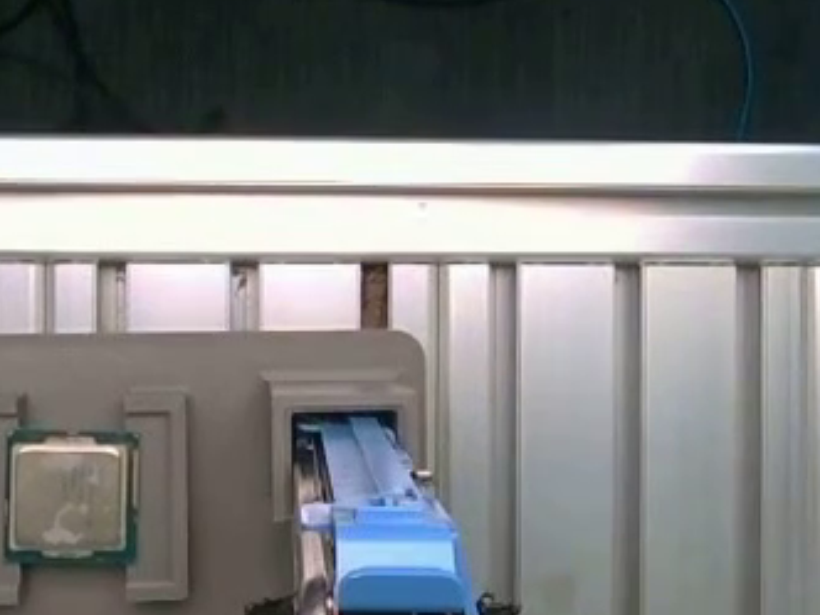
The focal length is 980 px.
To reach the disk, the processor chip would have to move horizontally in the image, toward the right.
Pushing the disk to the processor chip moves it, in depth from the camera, farther
